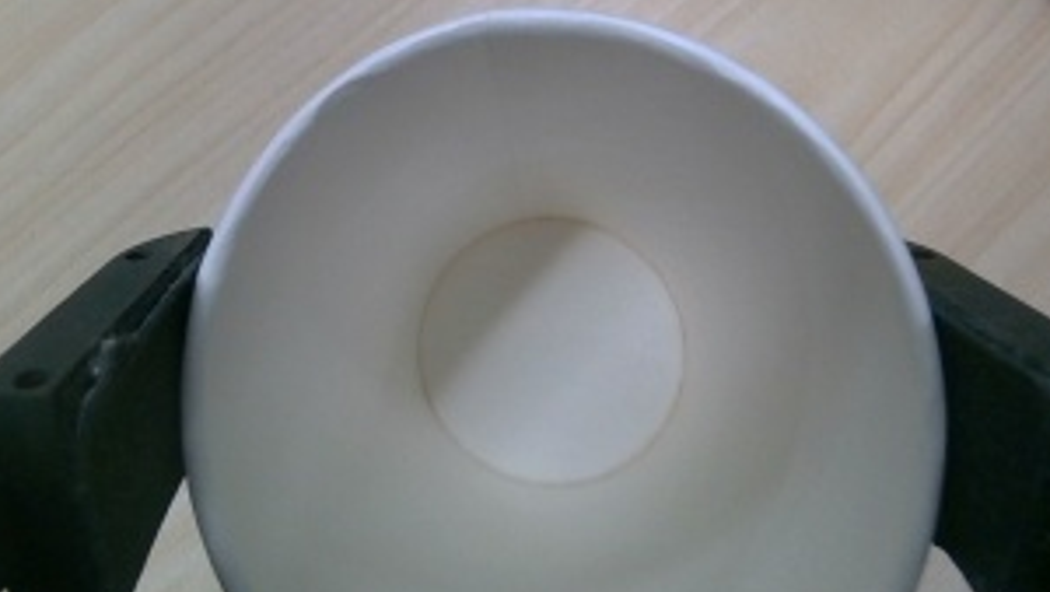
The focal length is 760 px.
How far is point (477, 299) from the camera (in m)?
0.130
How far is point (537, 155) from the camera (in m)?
0.105
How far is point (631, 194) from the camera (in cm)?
10.6
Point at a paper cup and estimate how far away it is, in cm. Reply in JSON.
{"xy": [565, 404], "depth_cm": 12.3}
